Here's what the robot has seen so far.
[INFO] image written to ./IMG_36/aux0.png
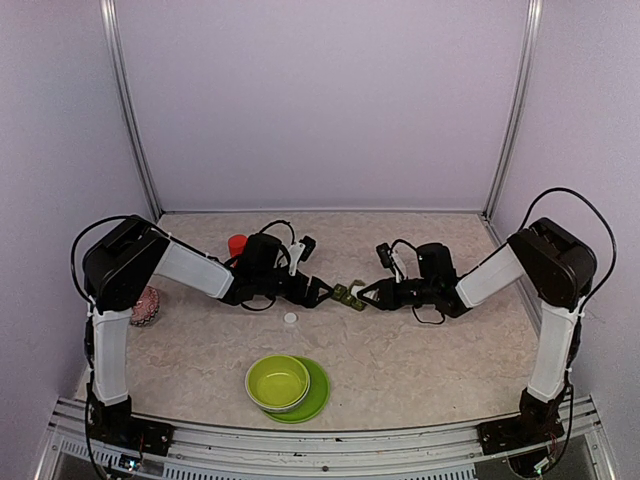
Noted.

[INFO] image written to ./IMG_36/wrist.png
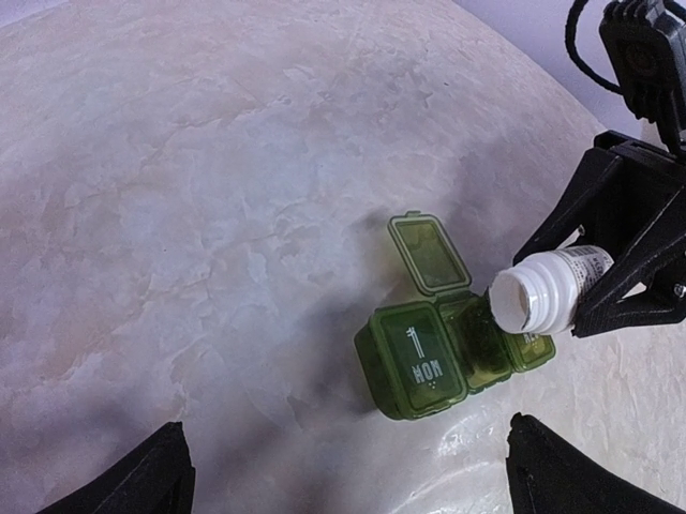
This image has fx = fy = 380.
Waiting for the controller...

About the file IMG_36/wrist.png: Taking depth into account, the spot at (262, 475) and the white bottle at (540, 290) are 11.7 cm apart.
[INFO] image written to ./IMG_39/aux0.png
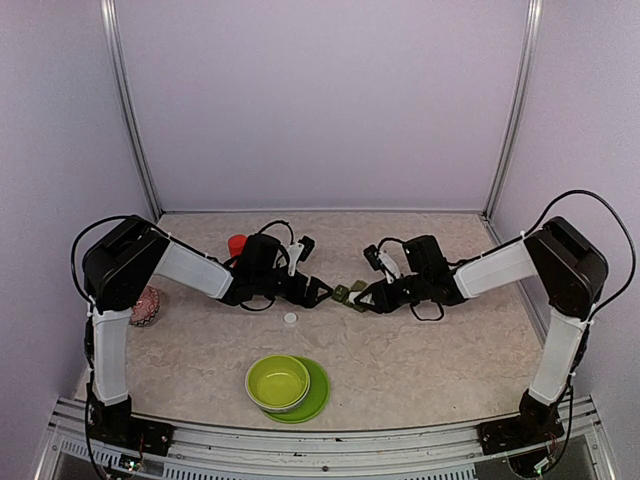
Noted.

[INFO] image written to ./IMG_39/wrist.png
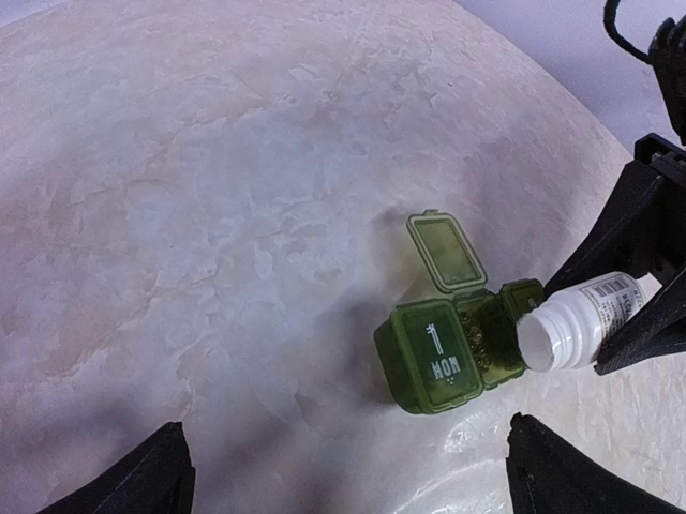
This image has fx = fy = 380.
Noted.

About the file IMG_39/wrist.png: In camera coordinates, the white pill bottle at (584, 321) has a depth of 11.9 cm.
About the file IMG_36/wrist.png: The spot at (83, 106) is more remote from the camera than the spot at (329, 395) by 2.5 cm.
